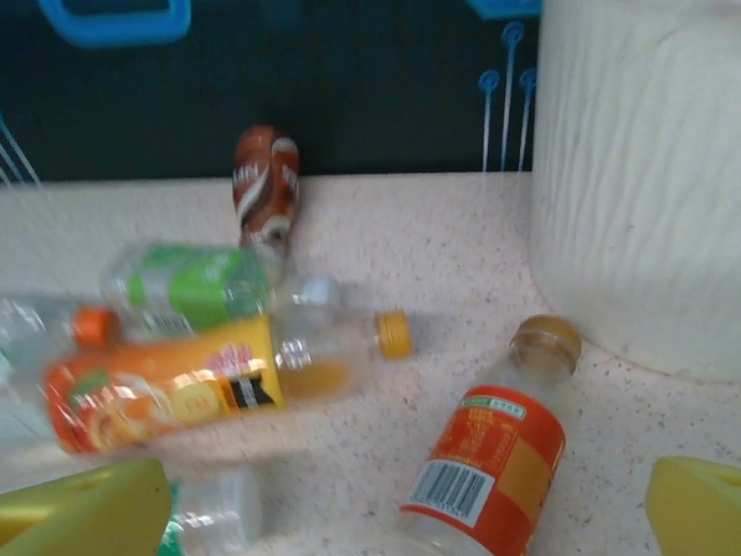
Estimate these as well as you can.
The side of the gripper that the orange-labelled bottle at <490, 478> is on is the right.
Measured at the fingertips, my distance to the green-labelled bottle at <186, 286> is 27.2 cm.
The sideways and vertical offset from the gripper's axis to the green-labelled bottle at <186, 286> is 14.3 cm left and 5.9 cm down.
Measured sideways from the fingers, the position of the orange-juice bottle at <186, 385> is 11.7 cm left.
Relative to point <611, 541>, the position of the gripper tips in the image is higher.
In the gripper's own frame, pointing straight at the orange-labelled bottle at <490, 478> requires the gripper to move down.
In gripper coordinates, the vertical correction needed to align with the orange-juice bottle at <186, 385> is 8.4 cm down.
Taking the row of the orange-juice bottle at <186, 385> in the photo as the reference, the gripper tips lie below it.
